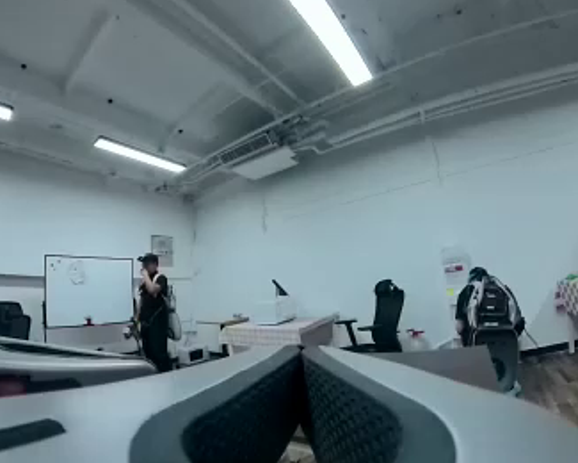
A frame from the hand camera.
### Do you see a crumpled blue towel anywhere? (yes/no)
no

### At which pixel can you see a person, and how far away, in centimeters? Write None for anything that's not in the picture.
153,307, 340 centimetres

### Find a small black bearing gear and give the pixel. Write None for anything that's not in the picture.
None

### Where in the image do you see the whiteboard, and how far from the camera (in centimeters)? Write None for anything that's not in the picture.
89,292, 305 centimetres

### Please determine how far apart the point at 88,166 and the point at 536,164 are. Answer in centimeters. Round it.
approx 575 centimetres

